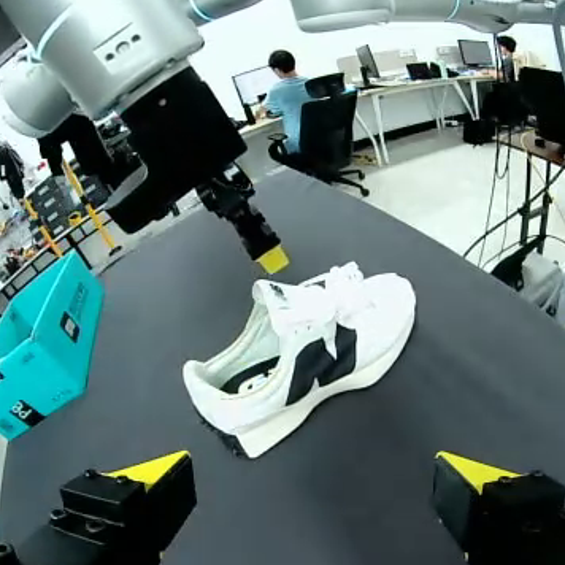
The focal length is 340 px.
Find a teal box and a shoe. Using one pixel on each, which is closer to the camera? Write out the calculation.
Teal box: pixel (37, 359), depth ≈ 43.8 cm
Shoe: pixel (322, 338), depth ≈ 33.7 cm
Compare the depths: 33.7 < 43.8
Closer to the camera: shoe
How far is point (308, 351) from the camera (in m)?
0.327
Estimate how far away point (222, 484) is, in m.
0.336
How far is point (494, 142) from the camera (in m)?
2.870
